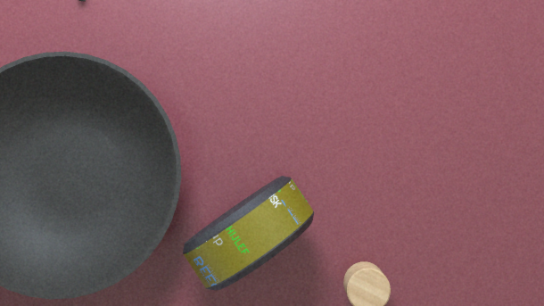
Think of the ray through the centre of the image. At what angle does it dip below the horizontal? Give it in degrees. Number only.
89
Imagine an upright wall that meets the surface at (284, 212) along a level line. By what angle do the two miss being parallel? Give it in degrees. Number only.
49
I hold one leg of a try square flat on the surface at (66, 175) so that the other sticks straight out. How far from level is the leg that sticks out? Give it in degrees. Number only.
90
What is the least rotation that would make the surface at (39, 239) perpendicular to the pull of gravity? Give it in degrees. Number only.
32
